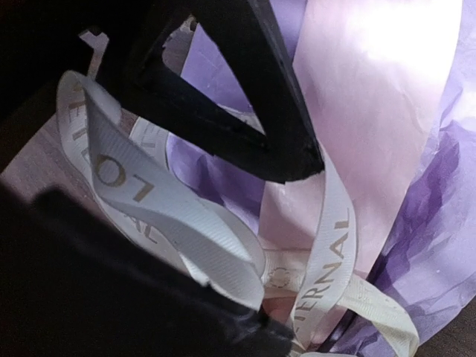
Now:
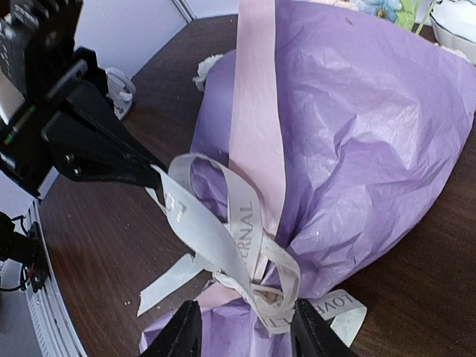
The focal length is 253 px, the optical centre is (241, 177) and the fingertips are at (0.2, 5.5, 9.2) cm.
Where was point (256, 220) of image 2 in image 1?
[350, 246]
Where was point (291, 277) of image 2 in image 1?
[404, 341]
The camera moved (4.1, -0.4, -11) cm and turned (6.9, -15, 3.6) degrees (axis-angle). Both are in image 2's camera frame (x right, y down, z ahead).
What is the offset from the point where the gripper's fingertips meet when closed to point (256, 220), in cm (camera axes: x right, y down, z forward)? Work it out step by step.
Match in image 1: (350, 246)
Lens distortion: significant, but it mostly cancels in the depth
Corrected for the turn = (350, 246) rotated by (-6.9, 15, -3.6) degrees = (455, 285)
Shift in x = 455 - 256 = 199 px
Pixels from centre = 455 - 241 = 214 px
Depth = (focal length · move right - pixels from centre · move ahead) / shift = (253 · 4.1 - 214 · (-11)) / 199 = (1037.3 - (-2354)) / 199 = 3391.3 / 199 = 17.0 cm
Right of the camera = (x - centre x) · depth / focal length = (256 - 241) · 17.0 / 253 = 1.0 cm
Down from the camera = (y - centre y) · depth / focal length = (220 - 177) · 17.0 / 253 = 2.9 cm
Offset = (right, down, depth) - fingertips = (1.0, 2.9, 17.0) - (0.2, 5.5, 9.2) = (0.8, -2.6, 7.8) cm
Between the fingers? no
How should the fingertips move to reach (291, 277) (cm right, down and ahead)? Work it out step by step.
Match in image 1: (404, 341)
Lens distortion: too large to triangulate
Estimated depth ≈ 14.7 cm
Right of the camera ≈ 3.1 cm
Down from the camera ≈ 6.2 cm
Offset = (right, down, depth) - fingertips = (3.1, 6.2, 14.7) - (0.2, 5.5, 9.2) = (2.9, 0.7, 5.5) cm
Between the fingers? no
